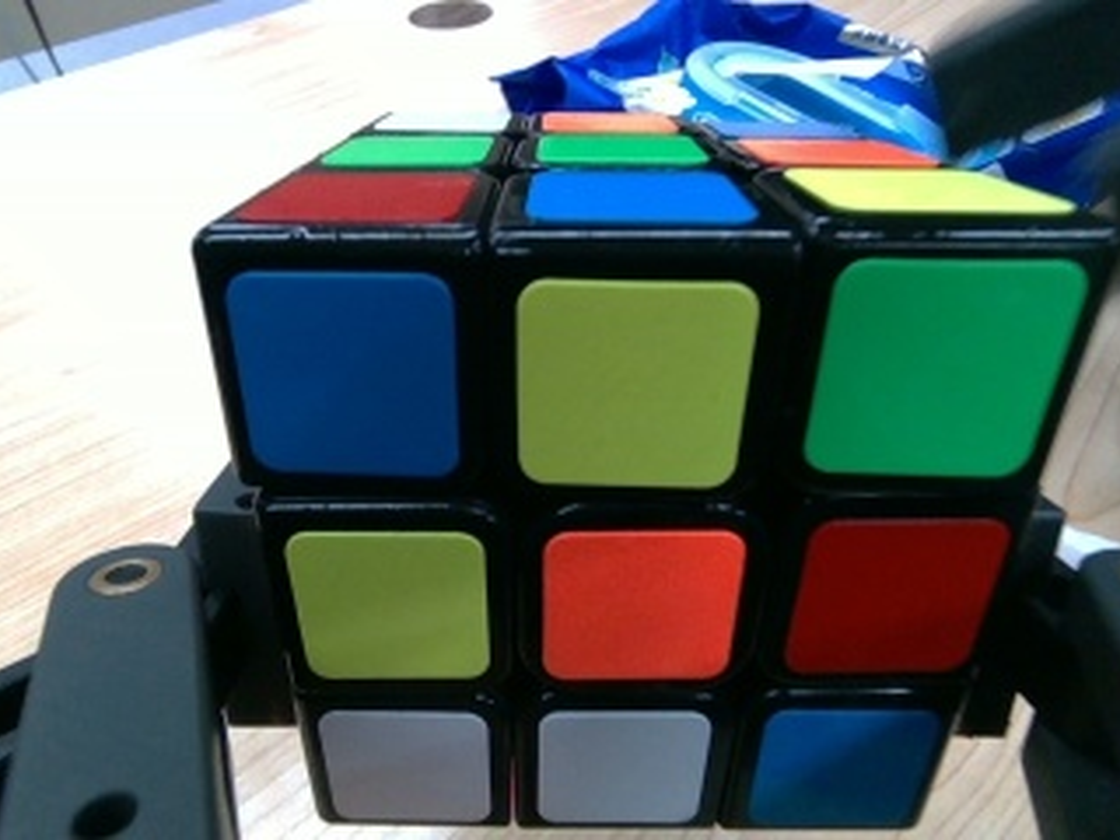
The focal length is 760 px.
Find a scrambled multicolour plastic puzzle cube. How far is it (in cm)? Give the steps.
Position in the image: (649, 358)
Endpoints: (236, 468), (1041, 468)
Apparent size = 1041 − 236 = 805 px
Actual size ≈ 6.8 cm
Distance = focal length × actual size ÷ apparent size = 760 × 6.8 ÷ 805 = 6.4 cm
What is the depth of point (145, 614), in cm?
6.5
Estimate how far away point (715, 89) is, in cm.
25.9
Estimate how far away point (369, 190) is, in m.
0.066
